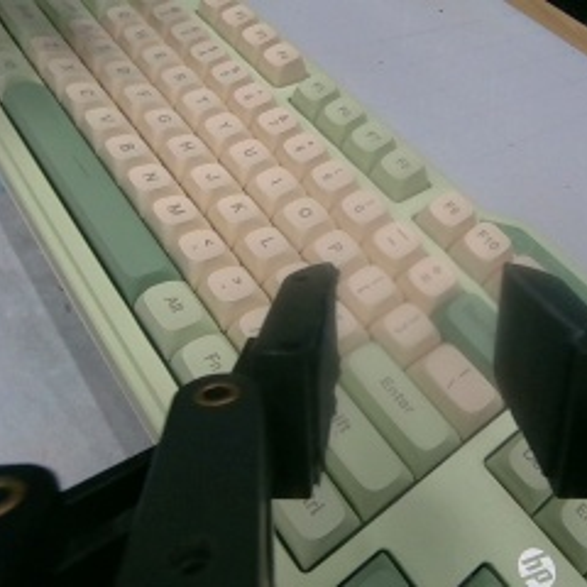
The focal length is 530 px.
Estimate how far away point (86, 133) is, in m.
0.203
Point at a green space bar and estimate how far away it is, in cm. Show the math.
Pixel: (125, 248)
Opposite edges: (65, 201), (105, 174)
Size in pixels = sqrt((105 - 65)^2 + (201 - 174)^2) = 48 px
Actual size ≈ 1.6 cm
Distance from the camera = focal length * actual size / size in pixels = 530 * 1.6 / 48 = 17.7 cm
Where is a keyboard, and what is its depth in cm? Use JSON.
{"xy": [206, 172], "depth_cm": 19.6}
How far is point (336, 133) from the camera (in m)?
0.222
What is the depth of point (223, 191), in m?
0.193
